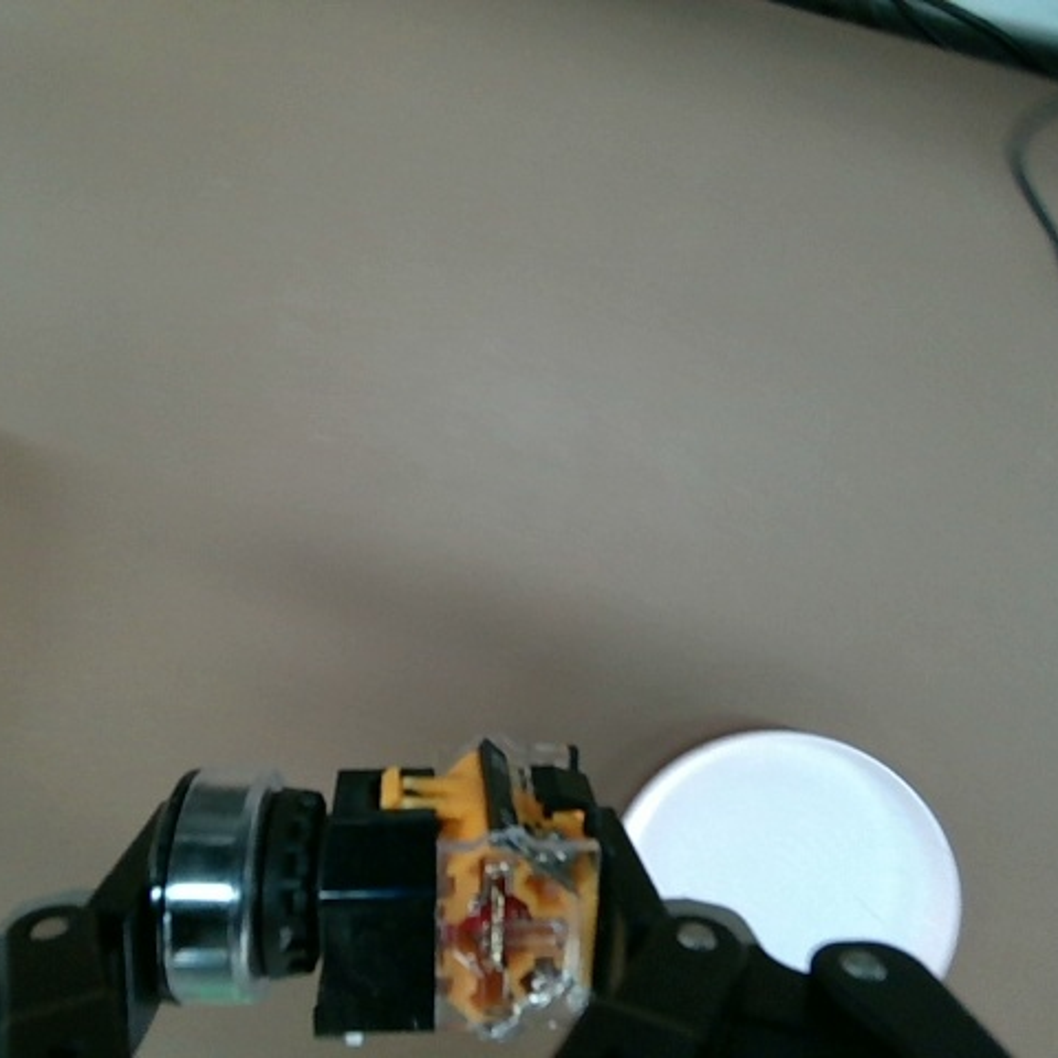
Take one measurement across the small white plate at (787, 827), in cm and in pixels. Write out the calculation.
True size: about 17.6 cm
Opposite edges: (666, 769), (957, 934)
Apparent size = sqrt((957 - 666)^2 + (934 - 769)^2) = 335 px
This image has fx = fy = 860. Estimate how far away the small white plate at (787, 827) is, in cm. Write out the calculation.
Distance = focal length * true size / apparent size = 860 * 17.6 / 335 = 45.2 cm
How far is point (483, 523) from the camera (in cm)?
49.4
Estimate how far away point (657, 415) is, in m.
0.481
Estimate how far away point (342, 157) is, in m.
0.497
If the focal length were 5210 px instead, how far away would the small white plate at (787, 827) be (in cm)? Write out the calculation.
Distance = focal length * true size / apparent size = 5210 * 17.6 / 335 = 273.7 cm
